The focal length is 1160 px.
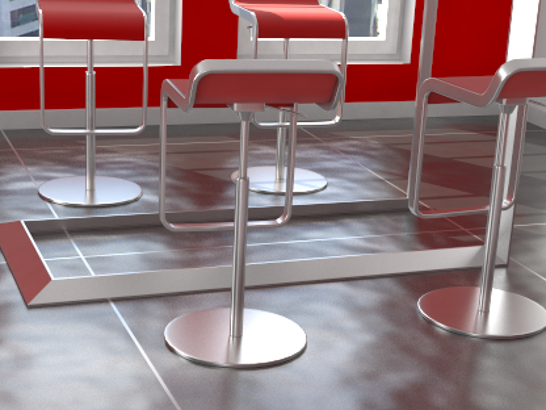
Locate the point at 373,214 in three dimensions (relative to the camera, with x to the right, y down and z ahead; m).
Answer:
(0.40, 0.04, 4.66)

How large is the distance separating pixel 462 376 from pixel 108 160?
2.48 m

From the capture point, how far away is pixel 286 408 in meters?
2.99

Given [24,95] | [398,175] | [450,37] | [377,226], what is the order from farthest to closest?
1. [450,37]
2. [24,95]
3. [398,175]
4. [377,226]

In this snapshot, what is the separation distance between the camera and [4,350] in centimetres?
325

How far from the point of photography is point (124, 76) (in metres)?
5.85

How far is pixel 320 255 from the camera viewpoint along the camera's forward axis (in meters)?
4.15

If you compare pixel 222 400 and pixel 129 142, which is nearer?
pixel 222 400

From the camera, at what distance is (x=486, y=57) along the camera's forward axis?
6.55 meters

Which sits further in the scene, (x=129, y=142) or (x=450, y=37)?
(x=450, y=37)

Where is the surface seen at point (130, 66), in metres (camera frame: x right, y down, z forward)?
(-0.71, -0.69, 5.85)

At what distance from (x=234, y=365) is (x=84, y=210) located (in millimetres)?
1510

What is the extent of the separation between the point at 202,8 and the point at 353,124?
1.02m

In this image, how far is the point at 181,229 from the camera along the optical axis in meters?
3.42

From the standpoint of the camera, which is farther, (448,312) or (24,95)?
(24,95)

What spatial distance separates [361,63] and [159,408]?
3.65 metres

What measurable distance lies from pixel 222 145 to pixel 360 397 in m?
2.73

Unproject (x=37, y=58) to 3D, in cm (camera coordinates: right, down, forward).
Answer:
(-116, -72, 581)

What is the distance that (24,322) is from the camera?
3.44 metres

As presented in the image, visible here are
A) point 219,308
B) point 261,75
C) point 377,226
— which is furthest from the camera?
point 377,226

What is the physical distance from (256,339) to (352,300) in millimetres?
488

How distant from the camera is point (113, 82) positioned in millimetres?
5842

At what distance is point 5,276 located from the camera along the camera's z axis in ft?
12.5
